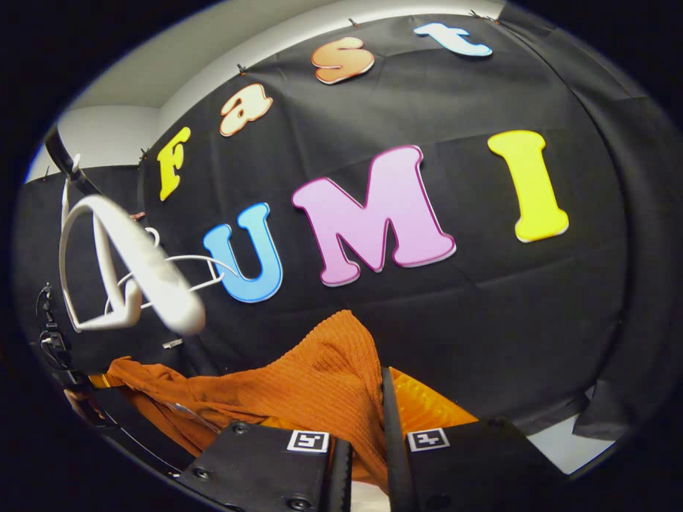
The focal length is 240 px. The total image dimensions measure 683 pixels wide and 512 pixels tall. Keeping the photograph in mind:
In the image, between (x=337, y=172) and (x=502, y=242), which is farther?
(x=337, y=172)

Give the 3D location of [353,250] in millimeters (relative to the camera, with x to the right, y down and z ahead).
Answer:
(28, -15, 573)

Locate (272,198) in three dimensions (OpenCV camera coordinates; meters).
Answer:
(-0.198, -0.184, 0.637)

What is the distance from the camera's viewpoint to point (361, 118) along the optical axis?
0.519 metres

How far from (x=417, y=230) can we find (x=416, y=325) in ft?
0.863

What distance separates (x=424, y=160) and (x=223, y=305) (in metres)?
0.810

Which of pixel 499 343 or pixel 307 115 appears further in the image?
pixel 307 115

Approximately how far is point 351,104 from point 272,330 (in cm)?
79.6

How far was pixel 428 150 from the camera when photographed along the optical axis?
46.4 centimetres

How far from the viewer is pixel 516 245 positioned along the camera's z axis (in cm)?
41.7

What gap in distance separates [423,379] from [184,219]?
104.3 centimetres

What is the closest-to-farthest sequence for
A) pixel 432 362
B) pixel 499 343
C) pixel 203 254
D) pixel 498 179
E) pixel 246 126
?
pixel 498 179 < pixel 499 343 < pixel 432 362 < pixel 246 126 < pixel 203 254

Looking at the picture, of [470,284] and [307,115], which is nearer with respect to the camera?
[470,284]

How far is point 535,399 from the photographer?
0.460m

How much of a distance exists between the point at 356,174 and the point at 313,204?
13.8 centimetres

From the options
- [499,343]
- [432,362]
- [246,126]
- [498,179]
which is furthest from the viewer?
[246,126]

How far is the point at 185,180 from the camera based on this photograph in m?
0.752

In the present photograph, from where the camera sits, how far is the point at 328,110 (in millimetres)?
547

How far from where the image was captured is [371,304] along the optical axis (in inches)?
22.48

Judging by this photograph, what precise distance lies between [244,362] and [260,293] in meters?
0.395

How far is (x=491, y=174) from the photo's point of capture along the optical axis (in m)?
0.416

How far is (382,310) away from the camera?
56.3 centimetres

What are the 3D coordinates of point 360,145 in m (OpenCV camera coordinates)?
(0.041, -0.310, 0.526)
